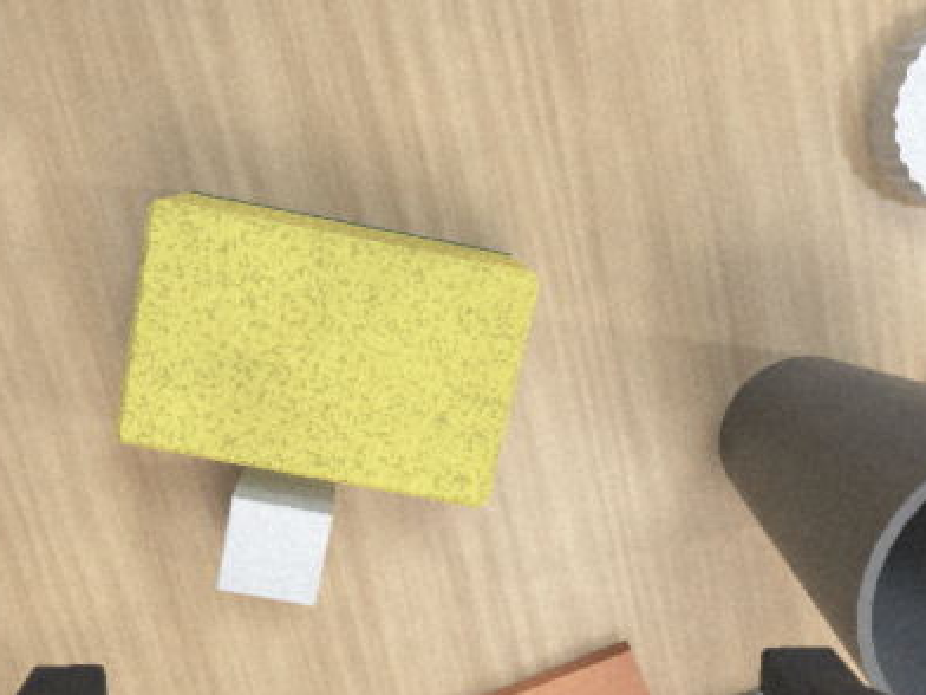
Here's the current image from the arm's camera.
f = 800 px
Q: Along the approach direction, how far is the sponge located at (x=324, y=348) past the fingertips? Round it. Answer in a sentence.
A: The axial distance from the jaws to the sponge located at (x=324, y=348) is 0.11 metres.
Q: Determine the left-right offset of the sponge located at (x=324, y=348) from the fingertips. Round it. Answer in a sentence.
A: Relative to the jaws, the side-to-side position of the sponge located at (x=324, y=348) is 0.02 metres left.
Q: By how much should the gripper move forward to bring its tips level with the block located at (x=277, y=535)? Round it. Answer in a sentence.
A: The approach-axis offset between the TCP and the block located at (x=277, y=535) is 0.12 metres.
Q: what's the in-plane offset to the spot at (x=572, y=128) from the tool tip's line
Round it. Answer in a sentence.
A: Before approaching the spot at (x=572, y=128), the arm must first move 0.05 metres right and 0.08 metres up.
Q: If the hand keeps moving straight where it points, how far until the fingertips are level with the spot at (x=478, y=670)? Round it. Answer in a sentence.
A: Along the gripper's pointing direction, the spot at (x=478, y=670) lies ahead of the fingertips by 0.15 metres.
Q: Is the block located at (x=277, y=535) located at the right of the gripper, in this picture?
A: nope
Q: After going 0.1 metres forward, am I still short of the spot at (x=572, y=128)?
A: yep
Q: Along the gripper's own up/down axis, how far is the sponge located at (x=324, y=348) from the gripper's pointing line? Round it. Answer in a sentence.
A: The gripper's vertical error to the sponge located at (x=324, y=348), expressed in its own frame, is 0.02 metres up.
